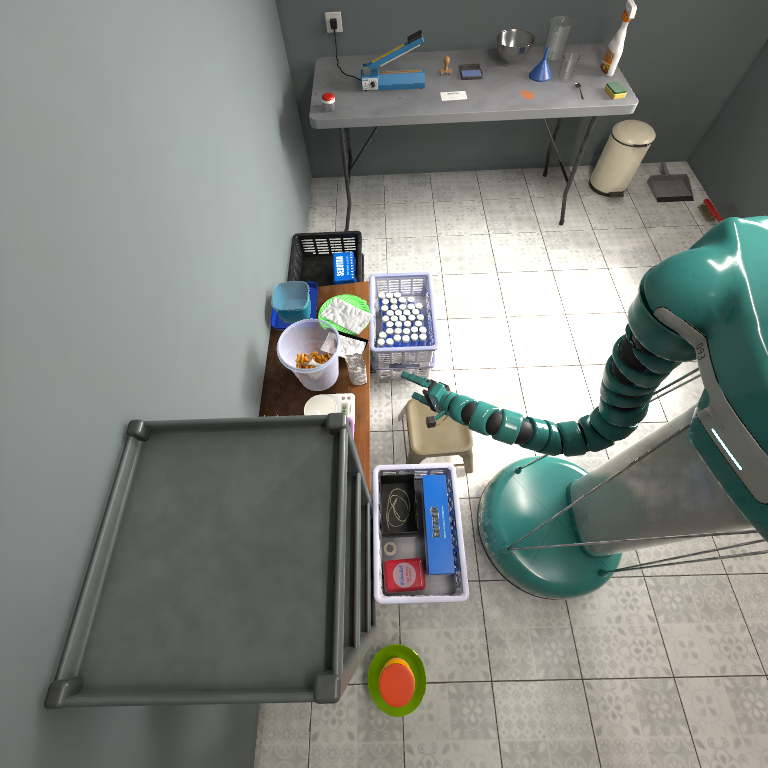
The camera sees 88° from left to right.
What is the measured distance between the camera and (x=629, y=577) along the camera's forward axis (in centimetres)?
160.8

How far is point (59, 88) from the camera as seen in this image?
0.644m

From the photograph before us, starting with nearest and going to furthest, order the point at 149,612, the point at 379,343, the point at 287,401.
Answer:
the point at 149,612
the point at 287,401
the point at 379,343

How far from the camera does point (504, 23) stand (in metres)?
2.124

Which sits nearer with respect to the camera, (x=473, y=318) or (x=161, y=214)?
(x=161, y=214)

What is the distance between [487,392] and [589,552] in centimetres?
84.2

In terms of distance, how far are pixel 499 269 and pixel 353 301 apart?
109.9 centimetres

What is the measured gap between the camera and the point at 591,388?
201.2 cm

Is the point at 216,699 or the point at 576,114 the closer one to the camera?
the point at 216,699

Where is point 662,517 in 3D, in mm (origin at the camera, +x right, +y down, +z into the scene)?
(716, 343, 1016)

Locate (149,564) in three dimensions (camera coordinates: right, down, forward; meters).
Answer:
(-0.406, 0.313, 0.685)

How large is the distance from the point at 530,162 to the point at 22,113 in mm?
2982

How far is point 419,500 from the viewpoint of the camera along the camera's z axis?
5.291 ft

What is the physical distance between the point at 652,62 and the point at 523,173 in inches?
33.65

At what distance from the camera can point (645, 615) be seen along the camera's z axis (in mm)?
1544

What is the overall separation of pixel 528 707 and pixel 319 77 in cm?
300.9

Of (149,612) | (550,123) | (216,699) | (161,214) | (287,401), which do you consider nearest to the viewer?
(216,699)

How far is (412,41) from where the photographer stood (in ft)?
6.093

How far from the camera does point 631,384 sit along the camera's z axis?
841 millimetres

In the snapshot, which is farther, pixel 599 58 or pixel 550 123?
pixel 550 123

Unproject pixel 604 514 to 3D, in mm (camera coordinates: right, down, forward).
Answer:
(720, 426, 1290)

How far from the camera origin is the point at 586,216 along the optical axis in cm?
260.2

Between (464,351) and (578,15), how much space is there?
6.174 ft
